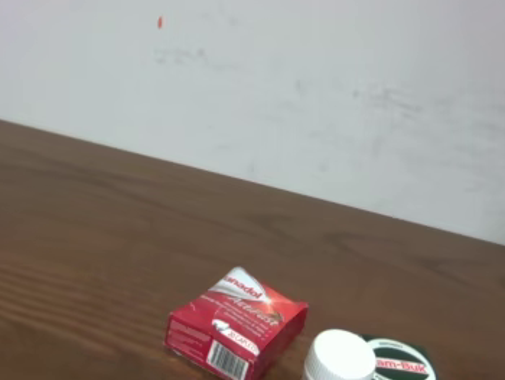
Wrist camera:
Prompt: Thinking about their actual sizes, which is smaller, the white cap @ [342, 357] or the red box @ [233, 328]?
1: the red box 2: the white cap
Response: 2

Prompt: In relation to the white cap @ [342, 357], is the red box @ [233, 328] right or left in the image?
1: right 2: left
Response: 2

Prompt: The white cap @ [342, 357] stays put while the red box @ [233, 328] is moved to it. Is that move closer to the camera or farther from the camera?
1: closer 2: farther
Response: 1

